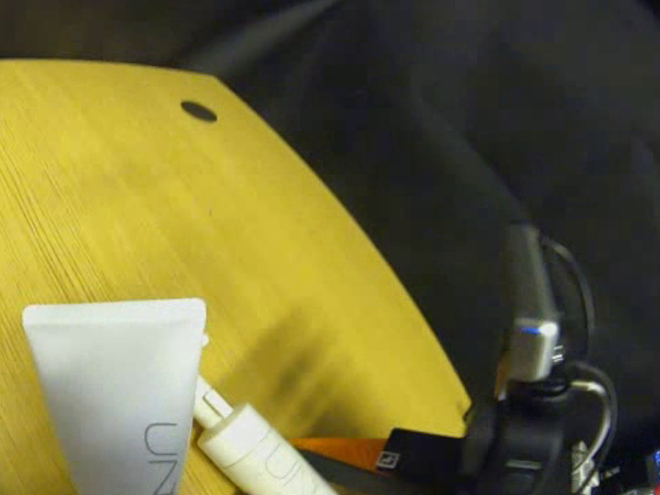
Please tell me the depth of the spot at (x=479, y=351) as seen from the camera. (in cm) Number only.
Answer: 84
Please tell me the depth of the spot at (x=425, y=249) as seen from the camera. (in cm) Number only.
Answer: 87
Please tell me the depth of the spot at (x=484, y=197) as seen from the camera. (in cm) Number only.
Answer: 89
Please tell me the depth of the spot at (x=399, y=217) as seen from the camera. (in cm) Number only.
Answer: 87
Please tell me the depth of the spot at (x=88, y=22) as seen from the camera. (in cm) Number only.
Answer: 46
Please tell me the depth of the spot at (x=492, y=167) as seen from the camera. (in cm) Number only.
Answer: 83
